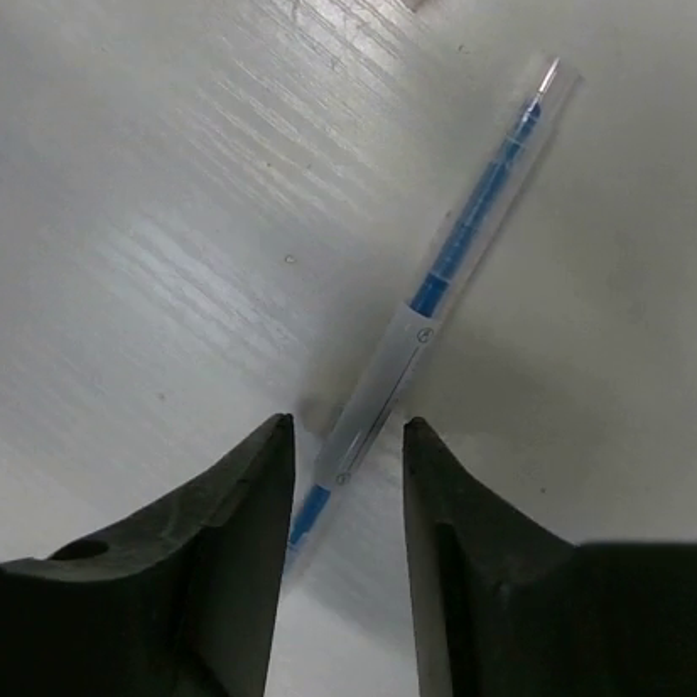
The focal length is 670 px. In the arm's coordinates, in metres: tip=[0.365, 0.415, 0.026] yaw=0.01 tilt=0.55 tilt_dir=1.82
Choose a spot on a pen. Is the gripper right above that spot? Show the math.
Pen: at (443, 286)
Going straight down, the gripper lands at: (349, 424)
Error right in the image ≈ 0.020 m
Error up in the image ≈ 0.034 m
Image right, in the arm's axes = (cos(yaw), sin(yaw)) = (cos(0.01), sin(0.01)) = (1.000, 0.010)
Image up, in the arm's axes = (-sin(yaw), cos(yaw)) = (-0.010, 1.000)
Move = error right * image right + error up * image up = 0.020 * (1.000, 0.010) + 0.034 * (-0.010, 1.000) = (0.020, 0.034) m
New position = tip + move = (0.365, 0.415) + (0.020, 0.034) = (0.385, 0.449) m
Distance to move = sqrt(0.020^2 + 0.034^2) = 0.039 m
Lined up (within 0.02 m)? 0.039 >= 0.02, so no
